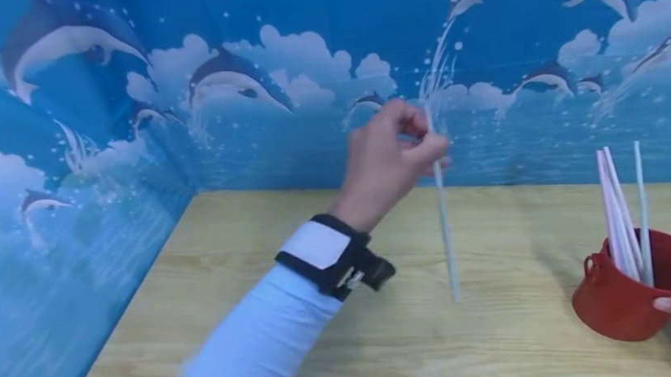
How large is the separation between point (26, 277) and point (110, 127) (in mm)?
238

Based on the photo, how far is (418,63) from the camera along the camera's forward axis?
50.5cm

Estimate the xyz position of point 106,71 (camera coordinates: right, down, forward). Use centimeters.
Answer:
(-29.9, -16.8, 51.8)

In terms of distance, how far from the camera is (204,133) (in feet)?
2.080

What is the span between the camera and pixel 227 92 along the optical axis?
57.2 cm

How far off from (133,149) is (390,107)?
0.433 m

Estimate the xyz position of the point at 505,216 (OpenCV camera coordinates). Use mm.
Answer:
(268, 50, 610)

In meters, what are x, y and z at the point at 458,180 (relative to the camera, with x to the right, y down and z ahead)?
(0.214, -0.015, 0.681)

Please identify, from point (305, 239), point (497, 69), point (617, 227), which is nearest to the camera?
point (305, 239)

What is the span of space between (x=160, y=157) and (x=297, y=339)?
47.4 centimetres

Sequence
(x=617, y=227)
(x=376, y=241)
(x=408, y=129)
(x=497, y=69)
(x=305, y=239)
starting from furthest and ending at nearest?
(x=376, y=241), (x=497, y=69), (x=617, y=227), (x=408, y=129), (x=305, y=239)

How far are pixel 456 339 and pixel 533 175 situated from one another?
347 mm

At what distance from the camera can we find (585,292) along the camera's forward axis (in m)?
0.446

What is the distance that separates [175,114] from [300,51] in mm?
229

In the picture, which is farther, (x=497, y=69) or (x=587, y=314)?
(x=497, y=69)

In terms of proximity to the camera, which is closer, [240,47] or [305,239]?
[305,239]

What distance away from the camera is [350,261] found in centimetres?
29.1

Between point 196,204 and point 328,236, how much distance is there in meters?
0.517

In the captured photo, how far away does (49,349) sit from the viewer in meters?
0.438

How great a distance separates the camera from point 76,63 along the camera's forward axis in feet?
1.600

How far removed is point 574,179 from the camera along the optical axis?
646mm

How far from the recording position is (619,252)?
0.424 meters
